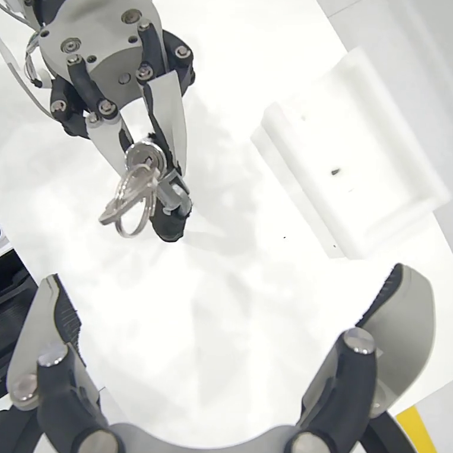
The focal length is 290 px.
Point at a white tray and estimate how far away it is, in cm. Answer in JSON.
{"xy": [368, 154], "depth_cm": 41.8}
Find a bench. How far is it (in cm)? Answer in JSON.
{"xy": [261, 47], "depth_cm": 41.4}
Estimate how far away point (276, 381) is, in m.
0.470
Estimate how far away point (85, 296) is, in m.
0.456
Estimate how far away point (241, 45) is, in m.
0.413
